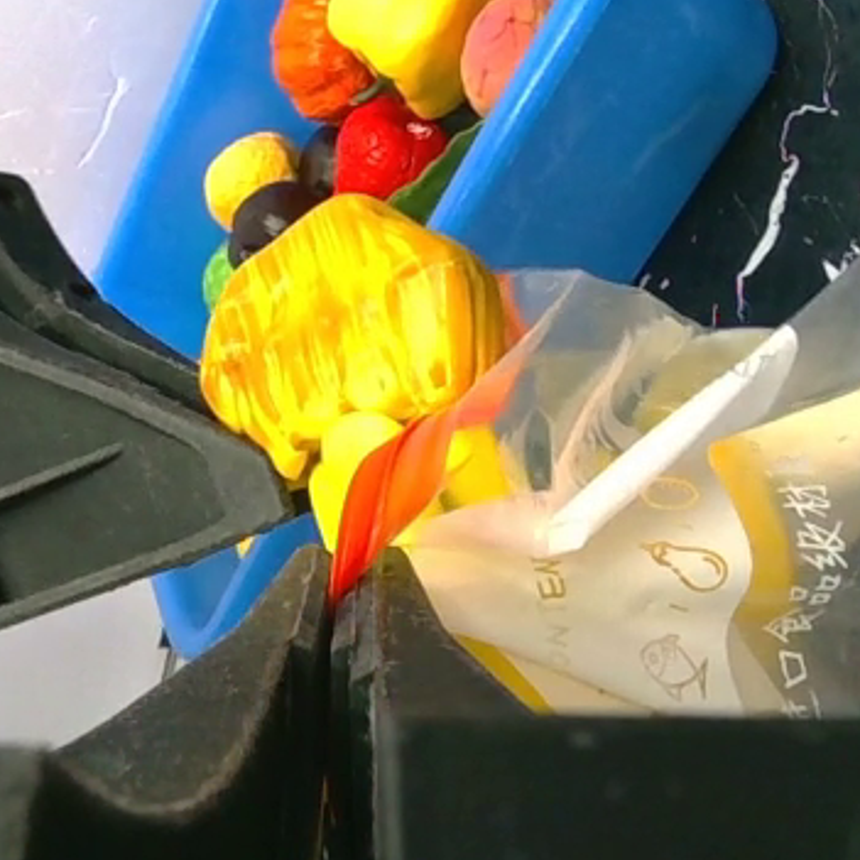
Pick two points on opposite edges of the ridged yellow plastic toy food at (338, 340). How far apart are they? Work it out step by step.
Actual span ~ 5.1 cm
Opposite edges: (229, 428), (457, 246)
Span in the image = sqrt((457 - 229)**2 + (428 - 246)**2) = 292 px
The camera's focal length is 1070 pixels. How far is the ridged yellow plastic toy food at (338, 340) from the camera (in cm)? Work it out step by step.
Distance = focal length * actual span / span in the image = 1070 * 5.1 / 292 = 18.7 cm
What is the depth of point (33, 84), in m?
0.628
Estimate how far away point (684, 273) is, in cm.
44.4
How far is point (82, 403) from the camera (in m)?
0.199
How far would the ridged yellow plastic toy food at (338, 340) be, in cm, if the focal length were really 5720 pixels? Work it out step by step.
Distance = focal length * actual span / span in the image = 5720 * 5.1 / 292 = 99.9 cm
